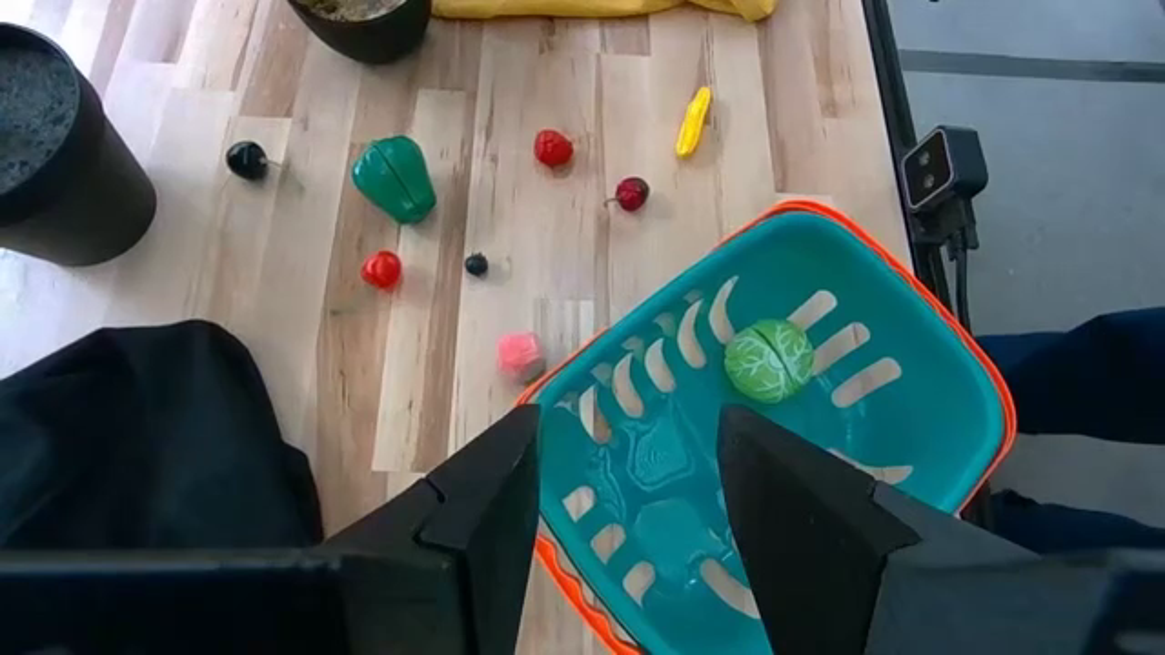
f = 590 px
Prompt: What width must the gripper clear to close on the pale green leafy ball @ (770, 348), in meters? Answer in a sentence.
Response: A gripper closing on the pale green leafy ball @ (770, 348) needs an opening of about 0.052 meters.

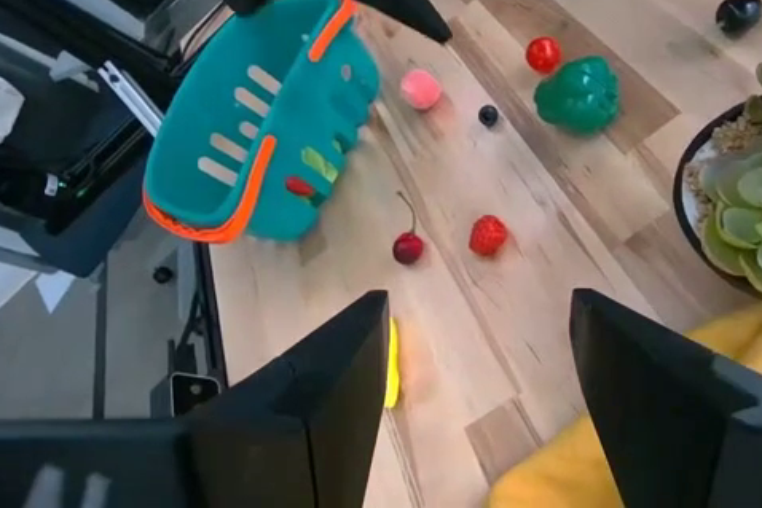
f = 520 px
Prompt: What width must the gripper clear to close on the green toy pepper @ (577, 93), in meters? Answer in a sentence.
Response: A gripper closing on the green toy pepper @ (577, 93) needs an opening of about 0.050 meters.

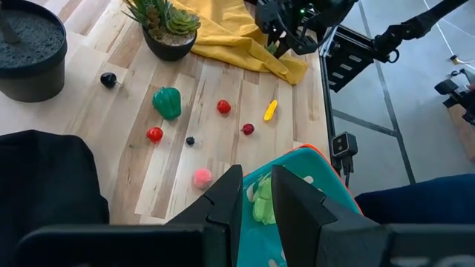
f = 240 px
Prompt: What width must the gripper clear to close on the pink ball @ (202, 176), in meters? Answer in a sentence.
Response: A gripper closing on the pink ball @ (202, 176) needs an opening of about 0.030 meters.

